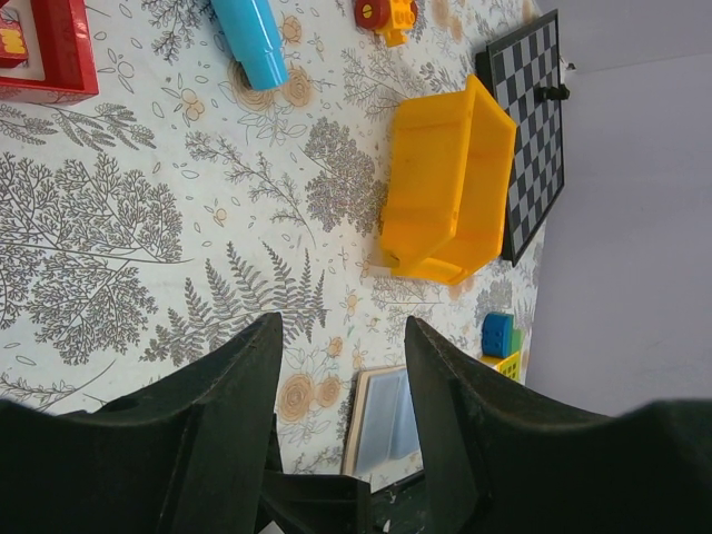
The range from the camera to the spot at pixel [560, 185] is 839 mm.
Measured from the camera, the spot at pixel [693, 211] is 745 mm away.
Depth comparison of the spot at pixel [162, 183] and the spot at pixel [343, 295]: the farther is the spot at pixel [343, 295].
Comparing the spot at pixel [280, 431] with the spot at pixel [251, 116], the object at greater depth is the spot at pixel [280, 431].
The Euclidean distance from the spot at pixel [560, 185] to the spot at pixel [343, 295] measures 644 mm.
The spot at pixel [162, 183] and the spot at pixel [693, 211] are 863 mm apart.
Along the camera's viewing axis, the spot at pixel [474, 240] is 464 mm out.
